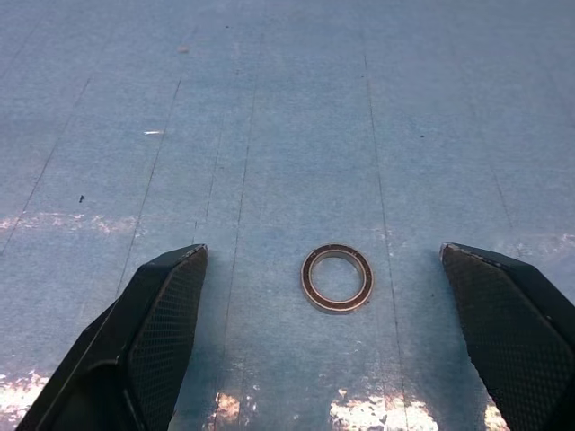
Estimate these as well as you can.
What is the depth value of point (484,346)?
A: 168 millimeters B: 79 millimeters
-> B
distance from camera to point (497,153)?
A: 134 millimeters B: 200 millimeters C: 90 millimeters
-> A
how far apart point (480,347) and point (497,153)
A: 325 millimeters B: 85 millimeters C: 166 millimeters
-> B
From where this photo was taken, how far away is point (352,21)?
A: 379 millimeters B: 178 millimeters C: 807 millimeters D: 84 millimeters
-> B
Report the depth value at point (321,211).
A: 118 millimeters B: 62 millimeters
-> A
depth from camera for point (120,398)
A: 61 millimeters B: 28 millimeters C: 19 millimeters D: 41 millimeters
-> A
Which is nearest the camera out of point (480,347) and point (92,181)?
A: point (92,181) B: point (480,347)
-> B
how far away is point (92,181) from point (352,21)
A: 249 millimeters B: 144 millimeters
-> B
